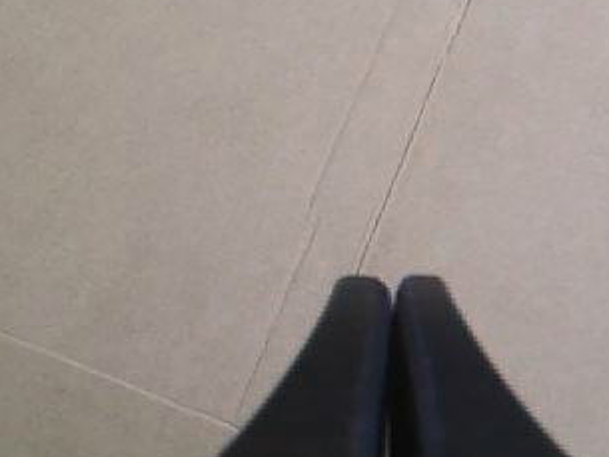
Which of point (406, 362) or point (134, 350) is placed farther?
point (134, 350)

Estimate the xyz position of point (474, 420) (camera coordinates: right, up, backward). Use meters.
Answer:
(0.015, -0.016, -0.088)

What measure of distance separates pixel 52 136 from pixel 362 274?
104 millimetres

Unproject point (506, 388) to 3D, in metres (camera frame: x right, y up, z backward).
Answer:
(0.019, -0.015, -0.093)

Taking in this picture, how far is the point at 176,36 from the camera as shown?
1.046ft

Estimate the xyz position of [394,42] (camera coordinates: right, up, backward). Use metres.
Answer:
(0.030, 0.061, -0.322)

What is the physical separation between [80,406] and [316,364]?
204 mm

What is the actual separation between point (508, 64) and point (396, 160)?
52mm

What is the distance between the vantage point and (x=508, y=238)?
307 millimetres

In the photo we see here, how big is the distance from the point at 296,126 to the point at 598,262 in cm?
10.3

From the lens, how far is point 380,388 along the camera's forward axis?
9.7 cm

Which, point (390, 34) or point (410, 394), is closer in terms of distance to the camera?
point (410, 394)

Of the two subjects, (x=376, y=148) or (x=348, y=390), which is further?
(x=376, y=148)

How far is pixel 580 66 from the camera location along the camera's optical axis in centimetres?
32.3

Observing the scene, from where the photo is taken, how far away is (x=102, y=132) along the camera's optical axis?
309 millimetres

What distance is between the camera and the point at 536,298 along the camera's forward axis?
0.302 m

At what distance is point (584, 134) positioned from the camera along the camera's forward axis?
1.040 feet

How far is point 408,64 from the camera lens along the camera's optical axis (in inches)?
12.62

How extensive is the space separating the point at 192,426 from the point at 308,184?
77 millimetres

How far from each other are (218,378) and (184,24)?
113 mm

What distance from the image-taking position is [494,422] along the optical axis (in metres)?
0.088
